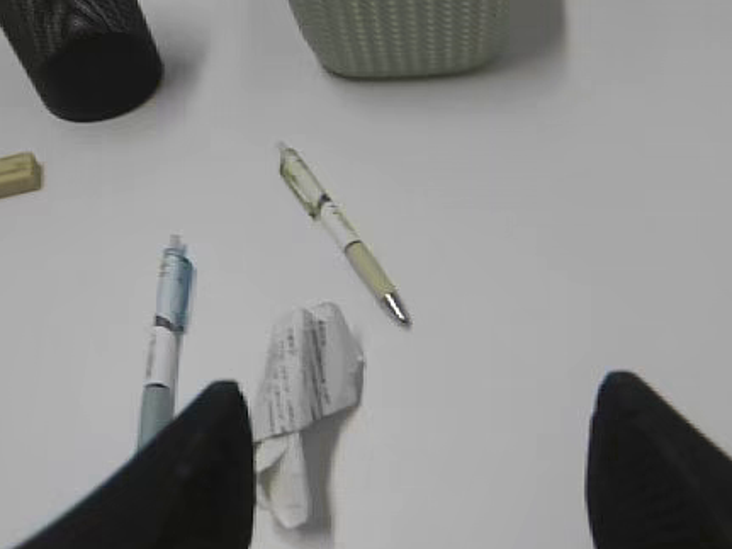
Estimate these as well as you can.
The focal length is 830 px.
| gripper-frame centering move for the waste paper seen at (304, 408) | left by 0.047 metres and down by 0.127 metres |
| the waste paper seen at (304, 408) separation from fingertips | 0.239 metres |
